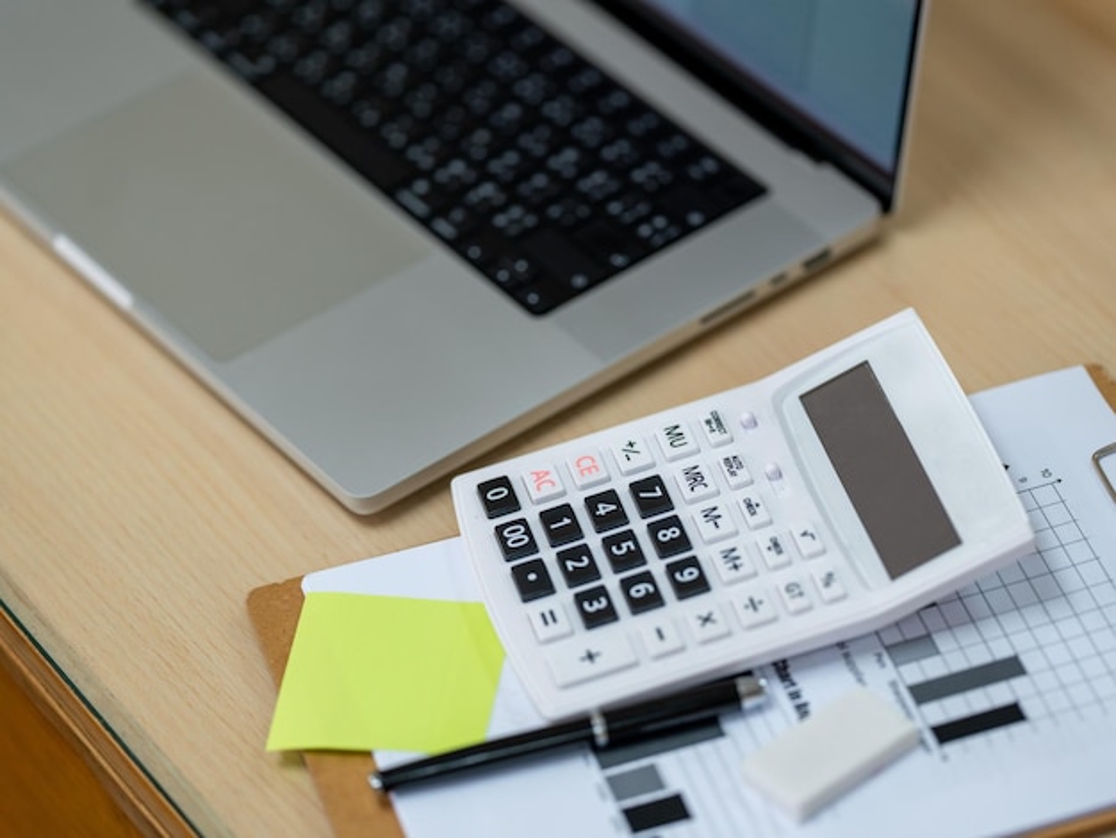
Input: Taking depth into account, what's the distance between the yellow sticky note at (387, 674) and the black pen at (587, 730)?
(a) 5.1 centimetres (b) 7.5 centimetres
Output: b
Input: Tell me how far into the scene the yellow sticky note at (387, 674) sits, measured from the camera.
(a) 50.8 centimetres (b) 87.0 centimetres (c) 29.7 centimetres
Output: b
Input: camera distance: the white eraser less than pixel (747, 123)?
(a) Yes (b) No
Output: a
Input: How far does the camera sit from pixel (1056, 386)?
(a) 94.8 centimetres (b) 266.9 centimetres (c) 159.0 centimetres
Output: a
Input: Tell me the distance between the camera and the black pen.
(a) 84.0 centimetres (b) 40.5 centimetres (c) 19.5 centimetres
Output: a
